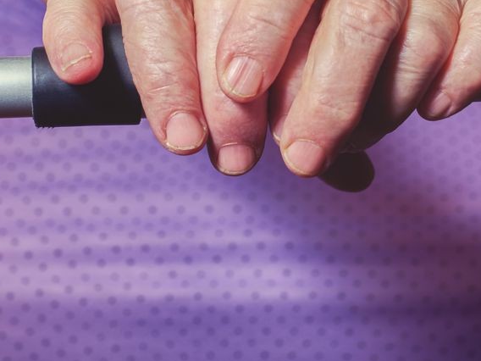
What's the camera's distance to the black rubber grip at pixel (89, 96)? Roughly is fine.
approx. 437 mm
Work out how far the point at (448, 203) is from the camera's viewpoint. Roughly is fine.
approx. 615 mm
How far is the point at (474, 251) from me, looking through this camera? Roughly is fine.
approx. 603 mm
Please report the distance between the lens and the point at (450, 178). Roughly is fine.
approx. 623 mm
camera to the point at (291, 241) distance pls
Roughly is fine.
approx. 604 mm
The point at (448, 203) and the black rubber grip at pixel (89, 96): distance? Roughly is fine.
approx. 244 mm
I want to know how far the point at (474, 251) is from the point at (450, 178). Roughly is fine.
approx. 41 mm
